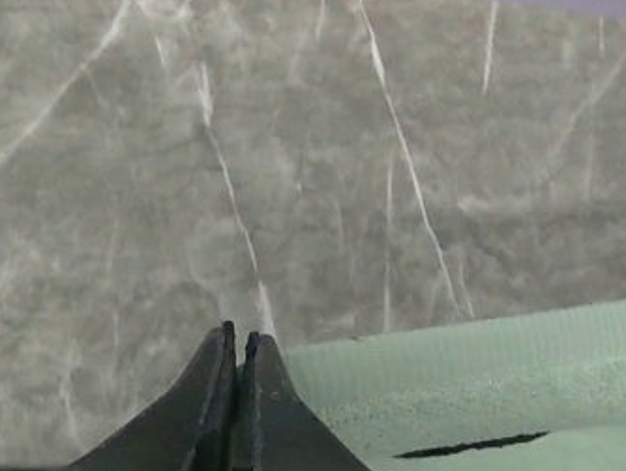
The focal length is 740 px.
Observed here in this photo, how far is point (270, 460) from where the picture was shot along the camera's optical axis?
3.22 inches

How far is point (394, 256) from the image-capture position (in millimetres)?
363

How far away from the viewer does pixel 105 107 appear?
0.327 metres

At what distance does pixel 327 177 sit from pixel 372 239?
37 mm

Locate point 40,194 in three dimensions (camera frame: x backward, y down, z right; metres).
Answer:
(-0.305, -0.017, -0.115)

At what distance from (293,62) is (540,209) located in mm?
157

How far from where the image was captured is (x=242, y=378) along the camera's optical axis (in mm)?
118

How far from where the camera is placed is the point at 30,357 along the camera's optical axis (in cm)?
28.4

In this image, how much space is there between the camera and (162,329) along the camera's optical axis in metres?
0.308

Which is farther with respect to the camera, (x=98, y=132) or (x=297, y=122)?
(x=297, y=122)

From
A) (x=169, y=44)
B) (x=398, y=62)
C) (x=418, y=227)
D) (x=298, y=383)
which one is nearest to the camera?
(x=298, y=383)

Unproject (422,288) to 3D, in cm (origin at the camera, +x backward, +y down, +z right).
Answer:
(-36.3, 2.6, 5.3)

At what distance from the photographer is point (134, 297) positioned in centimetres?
30.7

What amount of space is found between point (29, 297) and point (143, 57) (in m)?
0.125

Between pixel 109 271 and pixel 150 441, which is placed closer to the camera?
pixel 150 441

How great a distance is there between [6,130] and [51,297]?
7.5cm

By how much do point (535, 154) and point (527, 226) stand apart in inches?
1.75

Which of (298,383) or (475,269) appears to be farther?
(475,269)

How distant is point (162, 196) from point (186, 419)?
0.239m

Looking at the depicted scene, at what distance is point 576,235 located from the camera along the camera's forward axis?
413 mm

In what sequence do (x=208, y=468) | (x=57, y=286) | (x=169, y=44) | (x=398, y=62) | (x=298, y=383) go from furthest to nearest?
(x=398, y=62)
(x=169, y=44)
(x=57, y=286)
(x=298, y=383)
(x=208, y=468)

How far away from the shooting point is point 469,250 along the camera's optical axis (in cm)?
38.1

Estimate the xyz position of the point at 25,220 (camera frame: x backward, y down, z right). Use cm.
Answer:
(-29.9, -0.6, -12.0)
